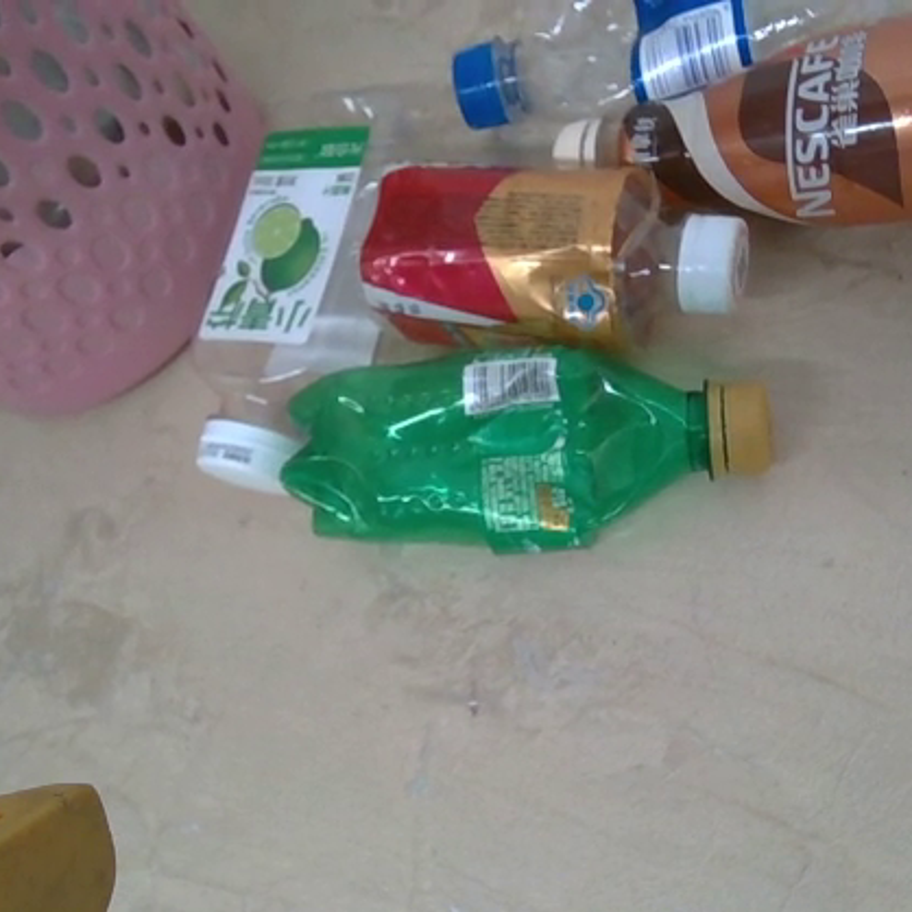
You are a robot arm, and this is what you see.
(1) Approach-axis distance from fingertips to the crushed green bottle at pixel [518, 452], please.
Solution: Along the tool axis, the crushed green bottle at pixel [518, 452] sits beyond the tool tip by 19 cm.
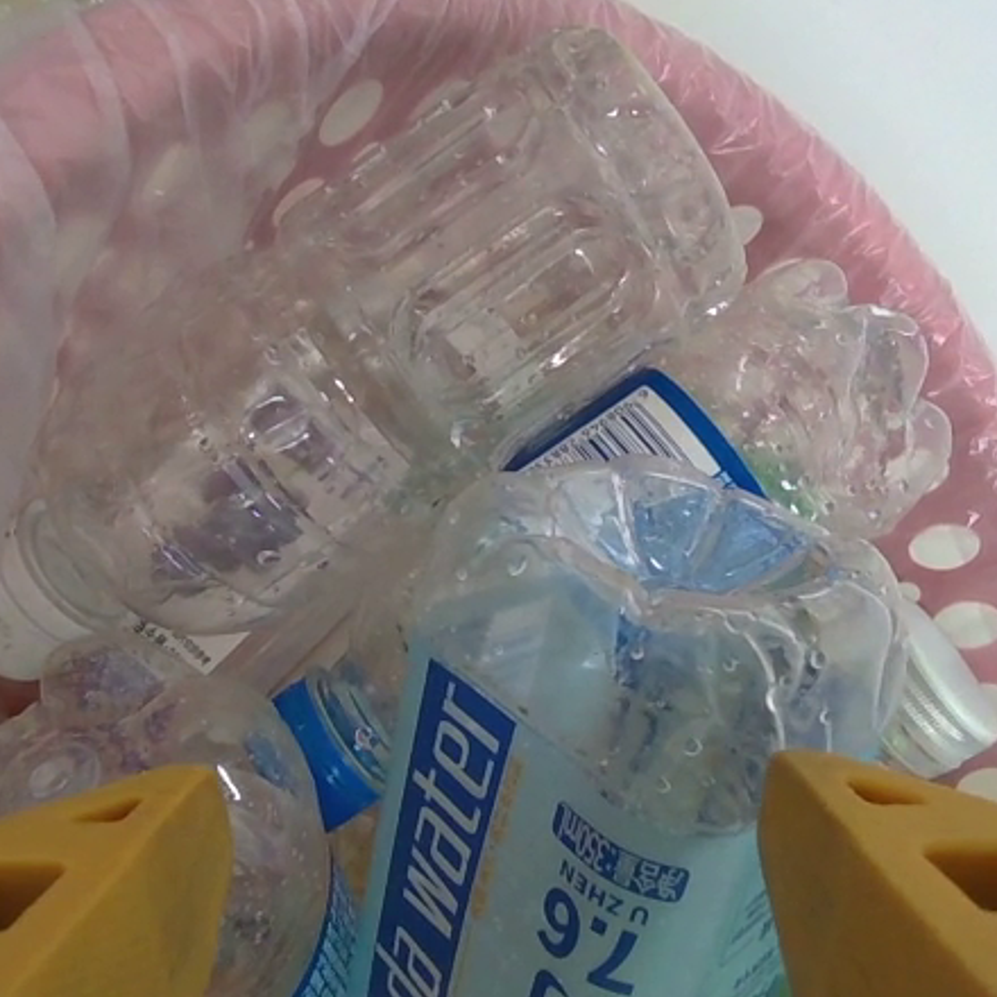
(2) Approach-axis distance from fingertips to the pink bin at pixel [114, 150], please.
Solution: Along the tool axis, the pink bin at pixel [114, 150] sits beyond the tool tip by 4 cm.
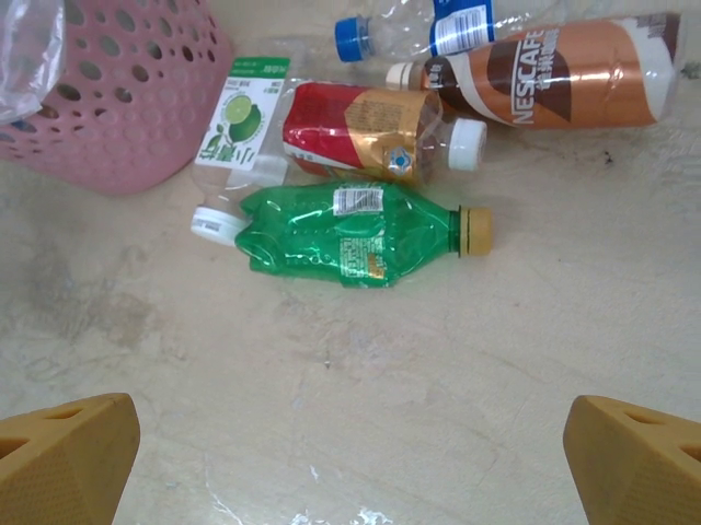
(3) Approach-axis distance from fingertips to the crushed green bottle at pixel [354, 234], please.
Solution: Along the tool axis, the crushed green bottle at pixel [354, 234] sits beyond the tool tip by 18 cm.
